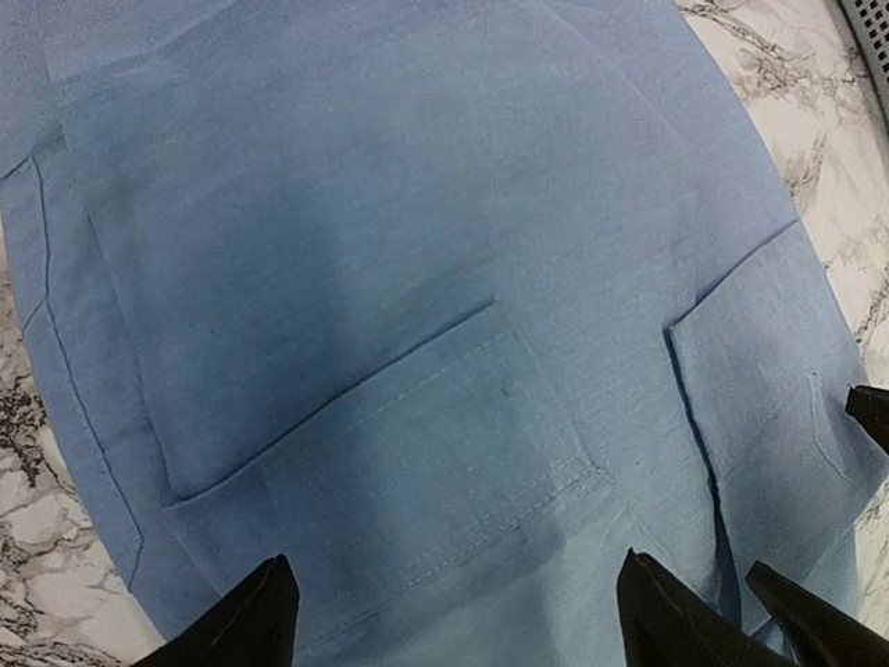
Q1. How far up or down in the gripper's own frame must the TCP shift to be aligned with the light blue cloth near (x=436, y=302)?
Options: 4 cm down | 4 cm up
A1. 4 cm up

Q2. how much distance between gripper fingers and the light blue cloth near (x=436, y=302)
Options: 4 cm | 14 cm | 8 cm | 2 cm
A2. 8 cm

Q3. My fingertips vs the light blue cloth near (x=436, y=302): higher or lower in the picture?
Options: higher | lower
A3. lower

